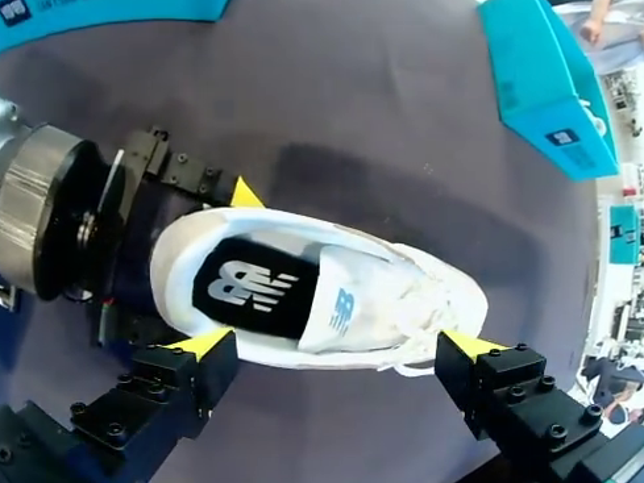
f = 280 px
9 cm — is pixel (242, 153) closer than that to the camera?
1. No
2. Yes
1
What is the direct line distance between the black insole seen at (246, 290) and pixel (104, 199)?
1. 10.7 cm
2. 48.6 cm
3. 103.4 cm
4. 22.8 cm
1
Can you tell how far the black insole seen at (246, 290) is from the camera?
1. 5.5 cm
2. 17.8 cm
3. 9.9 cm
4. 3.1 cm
2
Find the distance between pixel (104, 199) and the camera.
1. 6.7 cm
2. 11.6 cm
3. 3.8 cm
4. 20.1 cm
2
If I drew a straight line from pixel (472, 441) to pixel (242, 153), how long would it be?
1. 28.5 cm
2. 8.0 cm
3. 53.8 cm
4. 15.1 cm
3
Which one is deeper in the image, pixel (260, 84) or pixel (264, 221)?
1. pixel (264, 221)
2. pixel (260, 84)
2
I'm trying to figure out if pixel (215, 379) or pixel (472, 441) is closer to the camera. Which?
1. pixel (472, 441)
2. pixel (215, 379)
2
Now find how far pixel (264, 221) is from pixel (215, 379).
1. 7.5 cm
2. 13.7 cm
1
